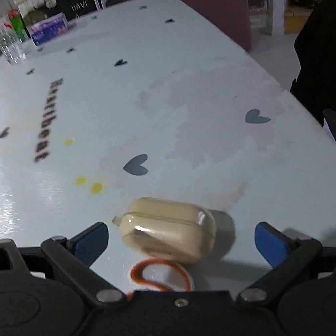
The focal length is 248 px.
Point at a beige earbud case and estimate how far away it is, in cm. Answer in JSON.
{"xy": [170, 229], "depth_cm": 16.5}
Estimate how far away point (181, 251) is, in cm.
16.2
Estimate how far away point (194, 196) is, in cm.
22.6
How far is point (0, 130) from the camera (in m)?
0.354
